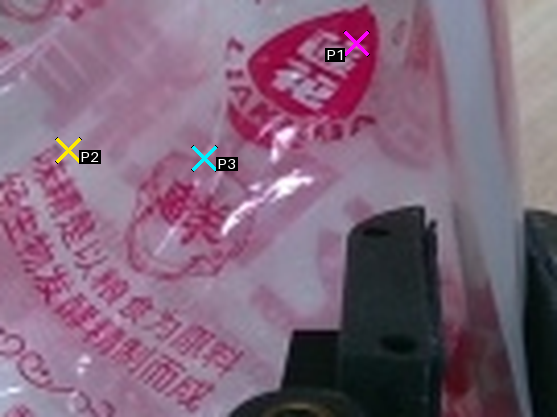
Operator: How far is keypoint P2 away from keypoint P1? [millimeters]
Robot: 47 millimeters
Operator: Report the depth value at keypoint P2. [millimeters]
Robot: 145 millimeters
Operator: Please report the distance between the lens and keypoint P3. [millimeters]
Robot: 137 millimeters
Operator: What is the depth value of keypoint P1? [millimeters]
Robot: 143 millimeters
